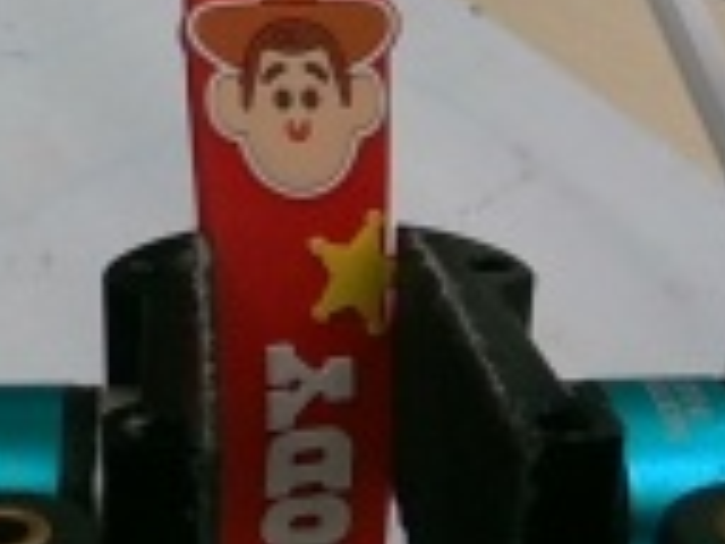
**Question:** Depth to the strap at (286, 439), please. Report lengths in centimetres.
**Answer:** 10.3 centimetres.

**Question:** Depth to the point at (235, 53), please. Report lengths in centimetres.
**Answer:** 9.4 centimetres.

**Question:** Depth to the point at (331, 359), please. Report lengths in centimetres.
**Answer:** 10.2 centimetres.

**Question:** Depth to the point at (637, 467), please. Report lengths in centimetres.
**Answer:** 8.0 centimetres.

